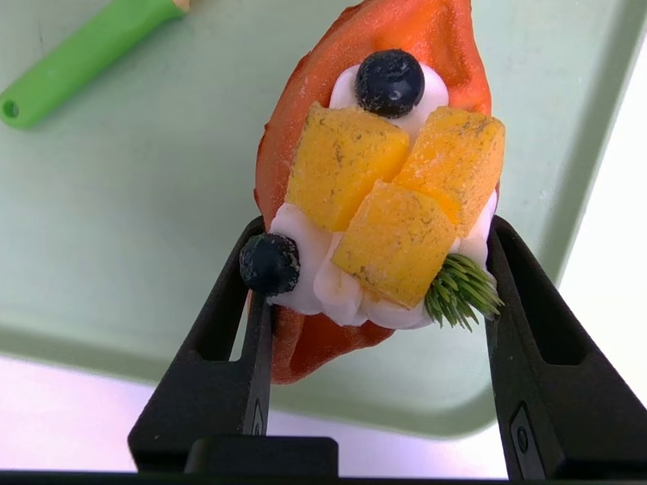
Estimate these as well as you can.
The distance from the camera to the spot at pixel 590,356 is 8.0 centimetres.
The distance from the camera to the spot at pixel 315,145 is 9.0 centimetres.
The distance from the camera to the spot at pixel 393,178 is 8.9 centimetres.
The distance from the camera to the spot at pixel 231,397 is 7.8 centimetres.
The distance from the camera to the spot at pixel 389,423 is 19.7 centimetres.
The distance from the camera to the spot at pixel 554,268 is 18.1 centimetres.
